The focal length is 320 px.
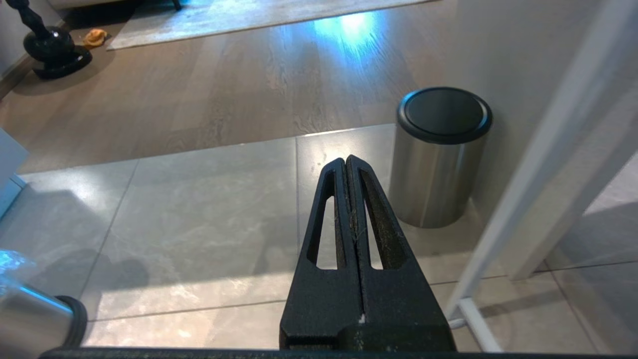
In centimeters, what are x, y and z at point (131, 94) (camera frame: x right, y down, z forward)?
(-89.2, -41.8, 148.9)

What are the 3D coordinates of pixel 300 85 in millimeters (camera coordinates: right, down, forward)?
(-87, -421, 1370)

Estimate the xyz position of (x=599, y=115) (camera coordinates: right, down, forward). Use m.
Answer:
(0.393, -0.095, 0.443)

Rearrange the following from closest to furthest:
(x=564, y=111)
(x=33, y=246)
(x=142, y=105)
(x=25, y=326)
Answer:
(x=564, y=111) < (x=25, y=326) < (x=33, y=246) < (x=142, y=105)

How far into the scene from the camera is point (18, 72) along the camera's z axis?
175.3 cm

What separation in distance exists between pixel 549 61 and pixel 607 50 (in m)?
0.355

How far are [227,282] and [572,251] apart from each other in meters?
0.848

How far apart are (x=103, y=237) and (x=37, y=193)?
40.2cm

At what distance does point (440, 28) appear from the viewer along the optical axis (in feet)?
5.129

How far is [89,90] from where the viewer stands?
5.148 feet

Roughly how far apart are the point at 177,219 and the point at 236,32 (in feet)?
4.223

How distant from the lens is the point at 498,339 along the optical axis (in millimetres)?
653

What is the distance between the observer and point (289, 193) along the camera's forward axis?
0.973m

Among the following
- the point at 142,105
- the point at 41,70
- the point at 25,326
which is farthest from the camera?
the point at 41,70

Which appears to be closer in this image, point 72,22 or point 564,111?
point 564,111

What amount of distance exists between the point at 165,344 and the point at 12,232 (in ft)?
2.363

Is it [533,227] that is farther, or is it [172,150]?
[172,150]

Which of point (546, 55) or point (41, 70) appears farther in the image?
point (41, 70)

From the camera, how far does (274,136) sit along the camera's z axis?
3.801ft

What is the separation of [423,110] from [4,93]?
212.0cm

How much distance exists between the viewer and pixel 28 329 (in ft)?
2.153

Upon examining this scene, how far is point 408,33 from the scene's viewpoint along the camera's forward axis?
1562mm

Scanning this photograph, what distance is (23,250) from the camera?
95.1 cm
